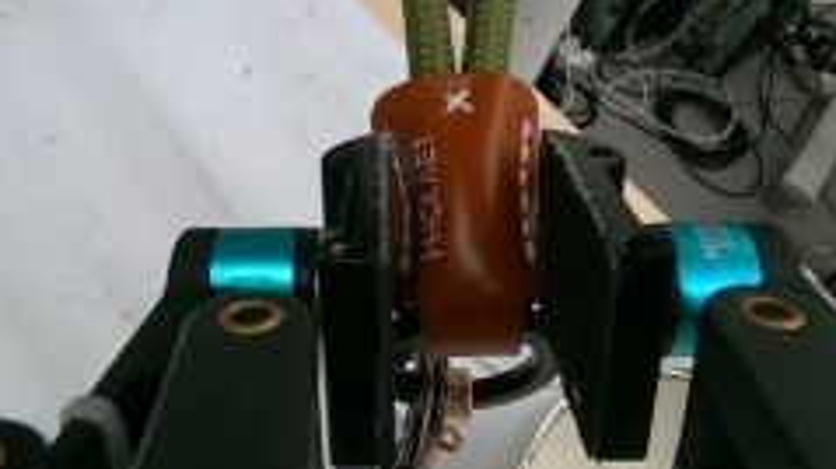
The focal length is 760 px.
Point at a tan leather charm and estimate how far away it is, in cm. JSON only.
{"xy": [459, 120], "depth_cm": 11.3}
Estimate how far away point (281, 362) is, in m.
0.069
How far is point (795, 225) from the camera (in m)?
1.479
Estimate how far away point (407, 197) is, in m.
0.113
